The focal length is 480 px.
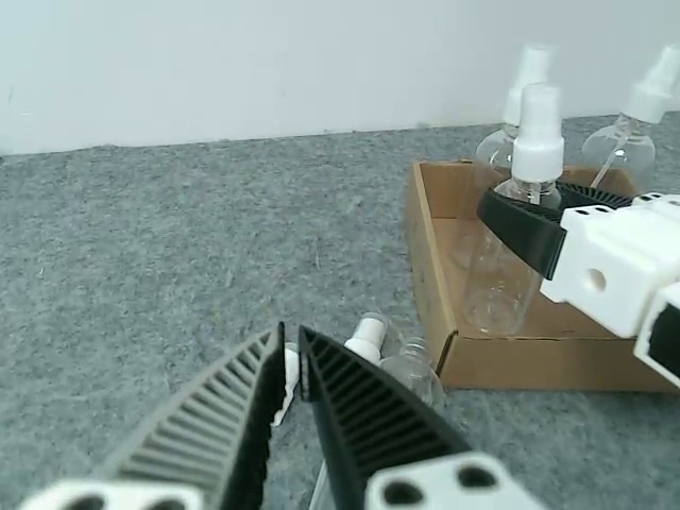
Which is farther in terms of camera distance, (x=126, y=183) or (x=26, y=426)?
(x=126, y=183)

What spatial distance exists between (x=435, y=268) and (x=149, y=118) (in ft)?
1.02

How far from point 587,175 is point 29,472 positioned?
0.37m

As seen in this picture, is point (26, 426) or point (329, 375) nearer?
point (329, 375)

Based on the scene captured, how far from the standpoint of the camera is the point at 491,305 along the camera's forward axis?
0.30m

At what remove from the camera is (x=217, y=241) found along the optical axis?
359 mm

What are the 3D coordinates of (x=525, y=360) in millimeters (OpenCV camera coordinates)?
(97, 54, 250)

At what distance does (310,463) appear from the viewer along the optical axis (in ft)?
0.79

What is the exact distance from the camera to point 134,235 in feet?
1.19

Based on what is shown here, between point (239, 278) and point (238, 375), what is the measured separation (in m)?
0.23

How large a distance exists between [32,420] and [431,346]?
21.9cm

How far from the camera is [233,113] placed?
45.0 cm

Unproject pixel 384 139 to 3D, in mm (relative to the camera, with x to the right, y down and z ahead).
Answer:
(46, -116, 475)

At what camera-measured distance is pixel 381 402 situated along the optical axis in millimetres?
100

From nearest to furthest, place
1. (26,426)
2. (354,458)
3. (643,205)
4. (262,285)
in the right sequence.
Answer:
1. (354,458)
2. (643,205)
3. (26,426)
4. (262,285)

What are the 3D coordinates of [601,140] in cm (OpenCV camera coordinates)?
(16.7, -7.3, 30.5)

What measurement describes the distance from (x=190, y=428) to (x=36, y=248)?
1.062 feet

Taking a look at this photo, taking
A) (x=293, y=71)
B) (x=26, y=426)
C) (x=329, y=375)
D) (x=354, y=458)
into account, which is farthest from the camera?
(x=293, y=71)

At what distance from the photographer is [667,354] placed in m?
0.17

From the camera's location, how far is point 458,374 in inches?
10.24

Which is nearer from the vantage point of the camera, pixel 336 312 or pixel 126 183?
pixel 336 312

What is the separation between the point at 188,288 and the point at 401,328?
14.4cm

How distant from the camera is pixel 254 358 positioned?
113 mm
